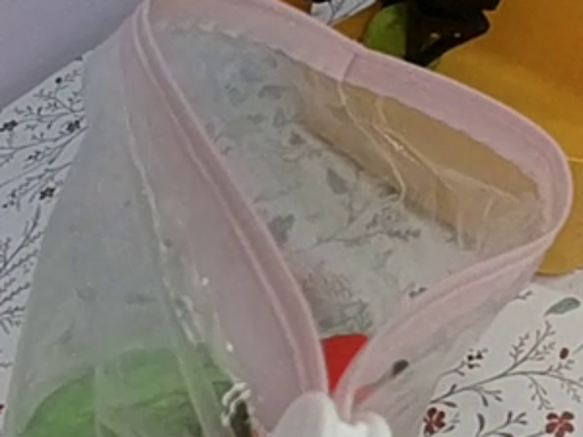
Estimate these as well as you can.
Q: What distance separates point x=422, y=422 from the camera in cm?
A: The distance from the camera to point x=422, y=422 is 35.6 cm.
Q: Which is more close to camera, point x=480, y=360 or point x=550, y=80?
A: Looking at point x=480, y=360 and point x=550, y=80, what sits nearer the lens is point x=480, y=360.
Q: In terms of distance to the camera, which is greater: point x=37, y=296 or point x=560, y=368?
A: Ranking point x=37, y=296 and point x=560, y=368 by depth, the farther comes out as point x=37, y=296.
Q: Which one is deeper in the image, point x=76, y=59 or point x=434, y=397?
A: Measured from the camera, the farther of point x=434, y=397 and point x=76, y=59 is point x=76, y=59.
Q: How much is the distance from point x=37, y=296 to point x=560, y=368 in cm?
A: Point x=37, y=296 and point x=560, y=368 are 34.9 cm apart.
